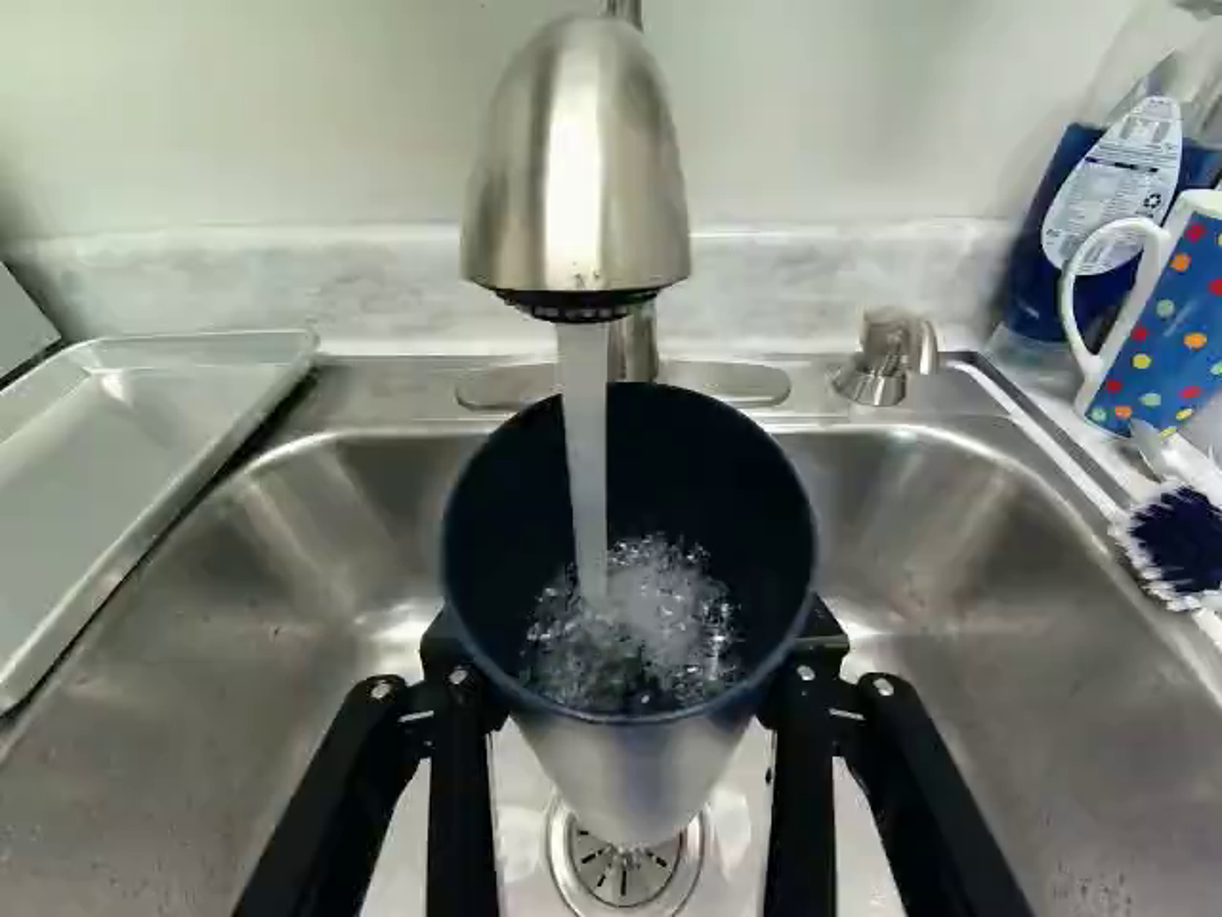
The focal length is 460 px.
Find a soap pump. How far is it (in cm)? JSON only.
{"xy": [883, 356], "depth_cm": 33.1}
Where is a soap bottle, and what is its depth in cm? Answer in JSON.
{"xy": [1077, 209], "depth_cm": 31.4}
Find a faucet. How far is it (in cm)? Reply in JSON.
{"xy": [581, 172], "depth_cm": 8.7}
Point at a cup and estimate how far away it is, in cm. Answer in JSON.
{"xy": [636, 774], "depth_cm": 10.4}
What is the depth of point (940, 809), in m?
0.090
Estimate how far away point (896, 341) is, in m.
0.316
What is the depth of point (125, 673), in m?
0.229
